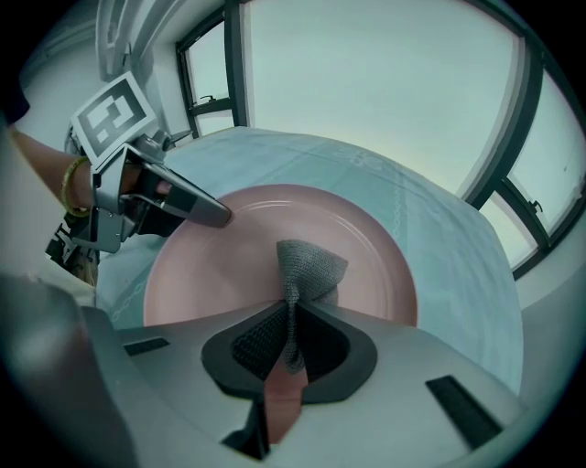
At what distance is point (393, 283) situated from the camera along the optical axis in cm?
11.4

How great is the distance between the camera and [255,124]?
956 mm

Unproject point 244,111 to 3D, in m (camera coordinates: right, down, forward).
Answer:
(-0.377, -0.979, 0.861)

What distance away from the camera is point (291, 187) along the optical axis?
186 mm

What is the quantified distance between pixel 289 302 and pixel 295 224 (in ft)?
0.335

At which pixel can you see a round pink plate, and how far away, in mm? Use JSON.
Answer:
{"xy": [239, 260], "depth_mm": 149}

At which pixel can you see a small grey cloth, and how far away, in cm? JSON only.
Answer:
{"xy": [307, 266], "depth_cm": 11.1}

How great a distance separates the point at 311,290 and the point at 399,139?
2.893 ft

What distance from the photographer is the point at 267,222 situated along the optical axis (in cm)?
18.0

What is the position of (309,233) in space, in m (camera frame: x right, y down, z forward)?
(0.022, 0.001, 0.171)

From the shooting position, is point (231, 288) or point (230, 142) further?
point (230, 142)

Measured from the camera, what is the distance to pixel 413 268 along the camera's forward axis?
0.481 feet

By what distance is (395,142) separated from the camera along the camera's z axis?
0.559m

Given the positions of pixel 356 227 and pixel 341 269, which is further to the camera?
pixel 356 227

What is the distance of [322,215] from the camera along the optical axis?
181mm

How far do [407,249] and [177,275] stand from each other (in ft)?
0.961

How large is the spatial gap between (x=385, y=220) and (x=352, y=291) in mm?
140

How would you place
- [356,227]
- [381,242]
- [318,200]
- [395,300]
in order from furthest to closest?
[318,200], [356,227], [381,242], [395,300]

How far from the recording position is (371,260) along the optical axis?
140 mm
